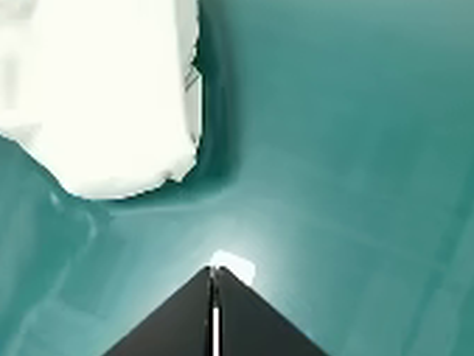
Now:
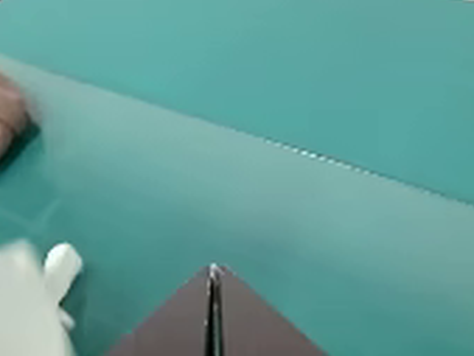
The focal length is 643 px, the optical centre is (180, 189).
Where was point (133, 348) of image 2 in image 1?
on the gripper
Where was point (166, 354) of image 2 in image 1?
on the gripper
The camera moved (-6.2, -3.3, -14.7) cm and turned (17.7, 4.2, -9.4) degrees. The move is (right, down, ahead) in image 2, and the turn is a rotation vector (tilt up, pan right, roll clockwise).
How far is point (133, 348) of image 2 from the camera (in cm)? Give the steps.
In image 1: it moves with the camera, so can't triangulate
Depth: about 11.6 cm
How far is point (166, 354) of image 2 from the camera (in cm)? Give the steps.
In image 1: it moves with the camera, so can't triangulate
Depth: about 11.5 cm
